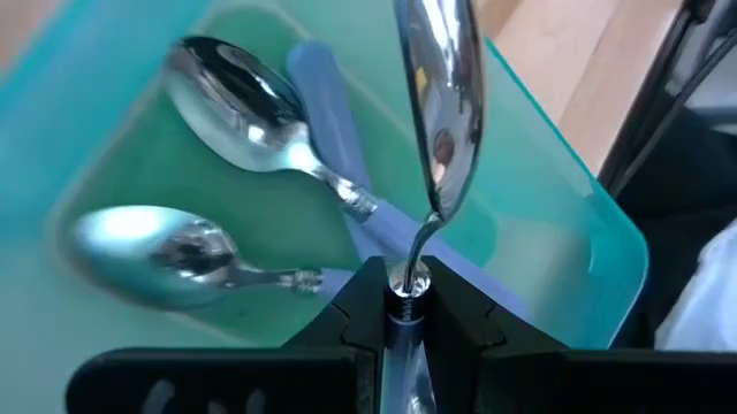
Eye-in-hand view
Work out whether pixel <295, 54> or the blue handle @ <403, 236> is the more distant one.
the blue handle @ <403, 236>
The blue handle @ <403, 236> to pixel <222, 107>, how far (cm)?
~8.1 centimeters
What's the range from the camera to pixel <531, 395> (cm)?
~4.7 centimeters
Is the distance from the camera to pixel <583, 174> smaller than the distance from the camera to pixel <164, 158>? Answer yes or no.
no
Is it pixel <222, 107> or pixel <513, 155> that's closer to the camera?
pixel <222, 107>
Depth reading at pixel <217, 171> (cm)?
~13.1 centimeters
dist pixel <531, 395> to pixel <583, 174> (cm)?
~20.2 centimeters
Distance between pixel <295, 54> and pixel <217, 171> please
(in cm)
~4.9 centimeters
